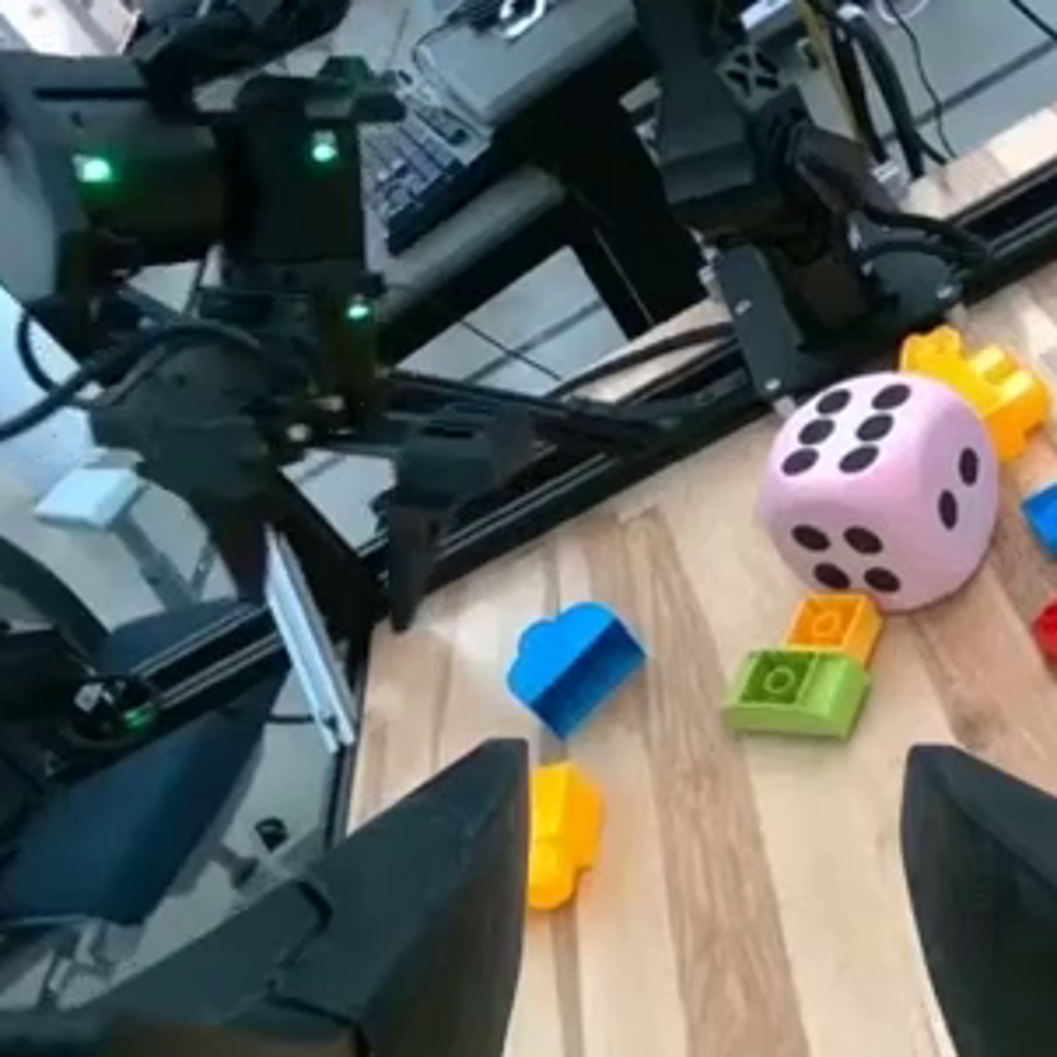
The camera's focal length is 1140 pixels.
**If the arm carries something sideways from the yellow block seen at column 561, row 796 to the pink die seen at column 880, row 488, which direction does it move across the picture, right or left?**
right

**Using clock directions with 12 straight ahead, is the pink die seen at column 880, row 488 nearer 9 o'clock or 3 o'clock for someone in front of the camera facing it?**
9 o'clock

